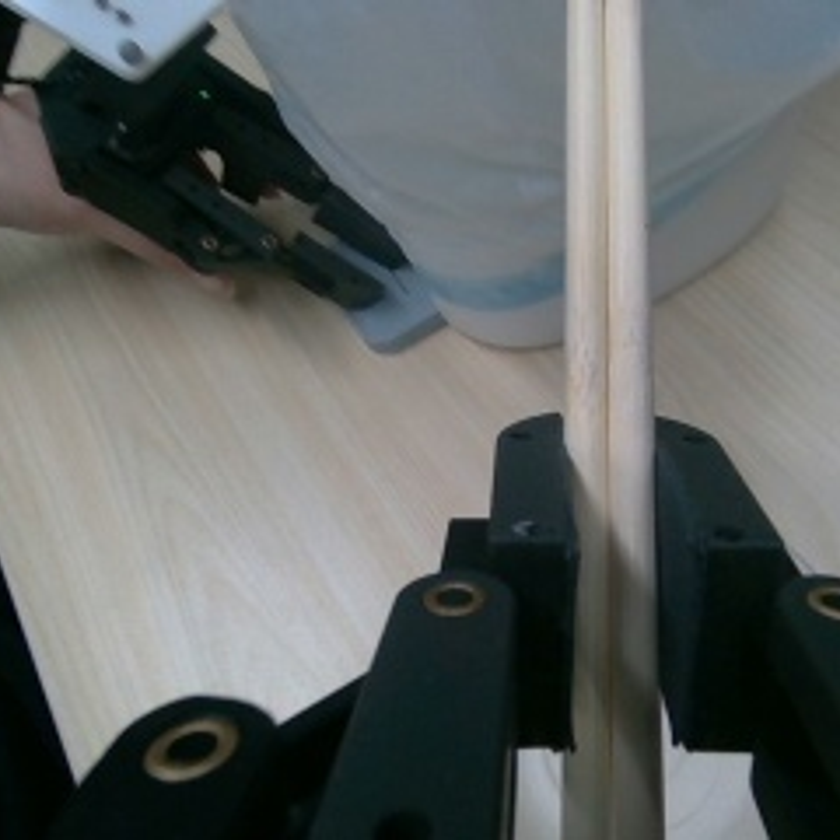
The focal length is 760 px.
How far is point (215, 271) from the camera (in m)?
0.30
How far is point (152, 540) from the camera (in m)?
0.30
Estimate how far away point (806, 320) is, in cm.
31.3
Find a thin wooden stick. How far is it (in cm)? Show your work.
Location: (614, 764)
Opposite edges: (568, 420), (652, 420)
Size in pixels = 652 - 568 = 84 px
Real size: about 1.0 cm
Distance = focal length * real size / size in pixels = 760 * 1.0 / 84 = 9.0 cm
